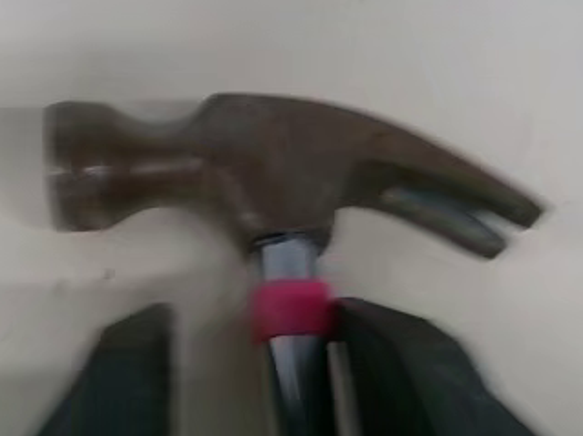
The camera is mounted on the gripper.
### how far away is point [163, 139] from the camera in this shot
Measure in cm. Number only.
10.0

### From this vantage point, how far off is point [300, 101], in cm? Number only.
10.6

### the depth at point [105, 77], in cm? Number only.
12.5

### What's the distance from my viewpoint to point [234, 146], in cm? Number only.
10.1

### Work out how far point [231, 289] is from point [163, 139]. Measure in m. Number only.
0.028

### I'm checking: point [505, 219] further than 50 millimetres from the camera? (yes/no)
yes

